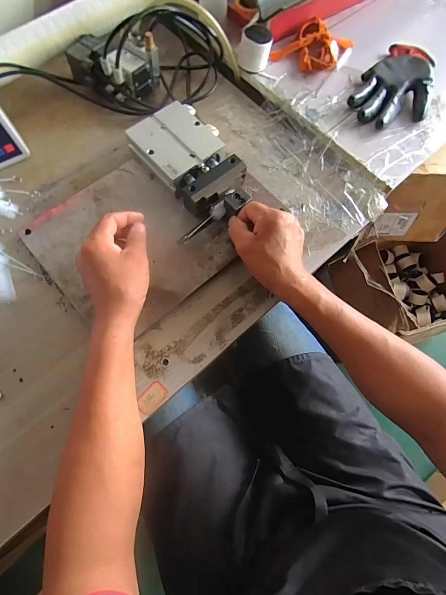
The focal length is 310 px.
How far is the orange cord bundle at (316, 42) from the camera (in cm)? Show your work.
Edges: (269, 59), (353, 45)
Real size: about 14.9 cm
Size in the image = sqrt((353 - 269)^2 + (59 - 45)^2) = 85 px
Depth = focal length * real size / size in the image = 310 * 14.9 / 85 = 54.3 cm
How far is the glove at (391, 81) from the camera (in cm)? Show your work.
Edges: (347, 98), (431, 98)
Real size: about 13.8 cm
Size in the image = 431 - 347 = 84 px
Depth = focal length * real size / size in the image = 310 * 13.8 / 84 = 50.9 cm
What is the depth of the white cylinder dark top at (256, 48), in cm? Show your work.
Edges: (262, 24), (249, 72)
Real size: about 8.3 cm
Size in the image = sqrt((262 - 249)^2 + (72 - 24)^2) = 50 px
Depth = focal length * real size / size in the image = 310 * 8.3 / 50 = 51.5 cm
